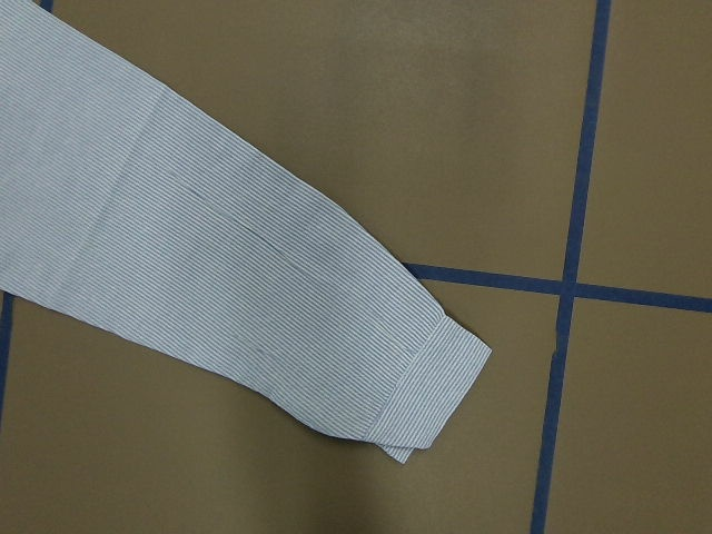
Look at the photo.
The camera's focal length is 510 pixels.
### Estimate how far from the lens point (554,316) is. I need it in cm. Leave out the unit.
36.2

### What's the distance from my viewpoint to point (10,465)? I need it in cm. Leave out the unit.
37.9

### What's the camera's distance to point (298,516)? I need it in cm. Leave out the unit.
37.1

### Is point (33,164) at less than 20 cm from the camera? Yes or no?
no

### How much distance separates the camera from point (399,294)? I need it in cm. Leave out the unit.
36.2

### I'm wondering how far point (145,278) is from point (10,465). I need it in cm. Leave out the unit.
17.3

### i need the depth for point (539,287)
I need it in cm. Leave out the unit.
36.2

